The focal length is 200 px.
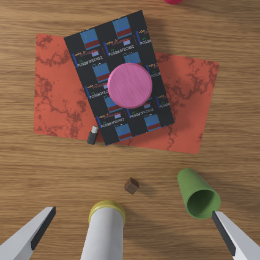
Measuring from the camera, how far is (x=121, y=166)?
47.6cm

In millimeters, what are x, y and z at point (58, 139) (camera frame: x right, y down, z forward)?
(-164, 22, 456)

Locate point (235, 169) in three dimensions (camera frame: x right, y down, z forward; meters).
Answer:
(0.258, 0.095, 0.484)

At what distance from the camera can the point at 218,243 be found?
54.0cm

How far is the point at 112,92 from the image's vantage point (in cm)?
37.4

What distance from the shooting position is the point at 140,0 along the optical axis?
38.6cm

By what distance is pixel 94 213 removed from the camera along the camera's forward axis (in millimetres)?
473

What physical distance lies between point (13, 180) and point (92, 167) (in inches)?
7.46

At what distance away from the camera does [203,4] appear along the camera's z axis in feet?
1.28

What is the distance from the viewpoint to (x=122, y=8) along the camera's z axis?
15.31 inches

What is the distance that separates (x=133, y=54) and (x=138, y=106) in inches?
4.08

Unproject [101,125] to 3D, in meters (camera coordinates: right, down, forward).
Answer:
(-0.061, -0.009, 0.426)

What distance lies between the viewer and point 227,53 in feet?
1.36

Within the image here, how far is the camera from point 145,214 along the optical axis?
1.679 ft
